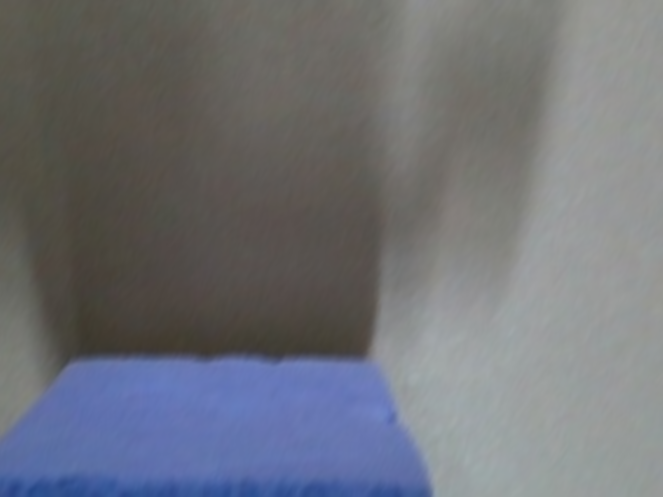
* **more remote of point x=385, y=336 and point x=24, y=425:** Point x=385, y=336.
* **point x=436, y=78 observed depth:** 6.5 inches.
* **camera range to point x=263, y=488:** 4.5 inches.
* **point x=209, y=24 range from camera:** 6.3 inches.
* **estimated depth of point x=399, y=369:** 7.3 inches.
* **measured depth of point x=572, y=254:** 7.0 inches.
